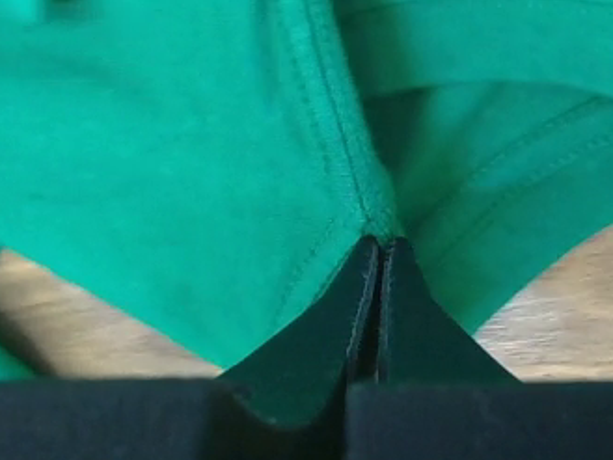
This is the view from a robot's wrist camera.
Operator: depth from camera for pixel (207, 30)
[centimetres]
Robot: about 15.7 centimetres
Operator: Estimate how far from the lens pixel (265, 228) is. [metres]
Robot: about 0.172 metres
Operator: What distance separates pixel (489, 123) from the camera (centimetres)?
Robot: about 15.3 centimetres
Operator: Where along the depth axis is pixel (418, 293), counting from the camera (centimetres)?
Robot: about 11.2 centimetres
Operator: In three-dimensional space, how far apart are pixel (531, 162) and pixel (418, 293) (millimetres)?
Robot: about 54 millimetres
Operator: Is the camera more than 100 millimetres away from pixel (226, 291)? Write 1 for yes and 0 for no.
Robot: 1
